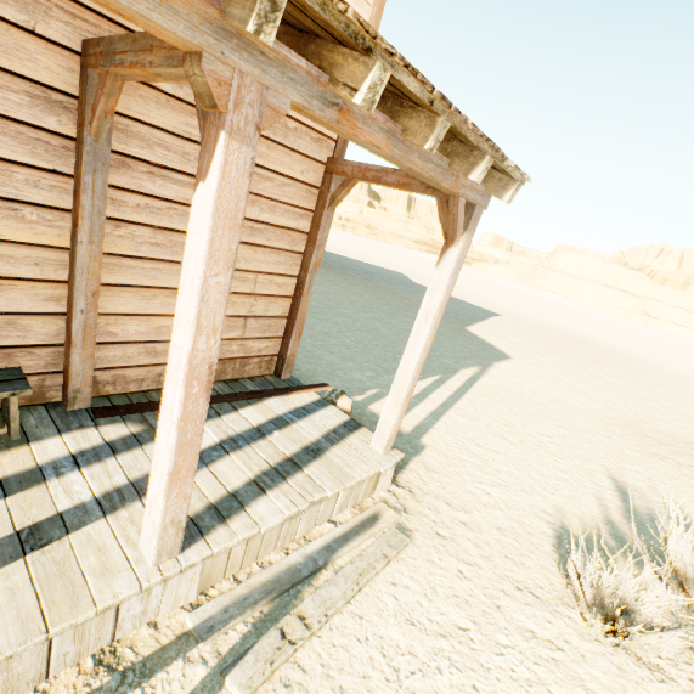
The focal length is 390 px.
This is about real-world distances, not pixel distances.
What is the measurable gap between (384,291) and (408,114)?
1689 centimetres

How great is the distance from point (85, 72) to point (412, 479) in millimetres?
4740

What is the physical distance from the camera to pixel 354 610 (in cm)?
288

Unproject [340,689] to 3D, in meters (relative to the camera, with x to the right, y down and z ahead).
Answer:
(-0.04, 2.07, 2.37)

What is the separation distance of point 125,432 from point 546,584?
161 inches

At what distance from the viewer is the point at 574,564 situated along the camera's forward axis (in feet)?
11.4

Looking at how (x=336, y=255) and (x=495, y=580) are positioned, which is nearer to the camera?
(x=495, y=580)

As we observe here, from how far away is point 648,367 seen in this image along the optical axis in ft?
67.0

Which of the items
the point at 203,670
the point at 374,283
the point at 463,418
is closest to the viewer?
the point at 203,670

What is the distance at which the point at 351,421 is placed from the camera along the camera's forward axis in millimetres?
4675

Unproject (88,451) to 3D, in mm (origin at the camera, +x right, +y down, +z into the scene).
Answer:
(-1990, 802, 3010)

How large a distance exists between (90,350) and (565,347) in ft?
66.0

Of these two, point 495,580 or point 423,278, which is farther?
point 423,278

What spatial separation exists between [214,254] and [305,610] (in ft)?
8.05

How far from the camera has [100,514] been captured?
2.53 m

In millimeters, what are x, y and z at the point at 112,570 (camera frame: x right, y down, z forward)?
(-1324, 1262, 2215)

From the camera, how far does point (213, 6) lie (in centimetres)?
141

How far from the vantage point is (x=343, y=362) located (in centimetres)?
778

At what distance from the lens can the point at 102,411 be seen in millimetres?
3472

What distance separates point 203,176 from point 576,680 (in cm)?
411

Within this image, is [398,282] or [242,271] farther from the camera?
[398,282]

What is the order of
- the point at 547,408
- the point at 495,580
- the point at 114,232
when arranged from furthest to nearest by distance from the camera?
the point at 547,408 → the point at 495,580 → the point at 114,232

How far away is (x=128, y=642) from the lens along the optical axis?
2291mm
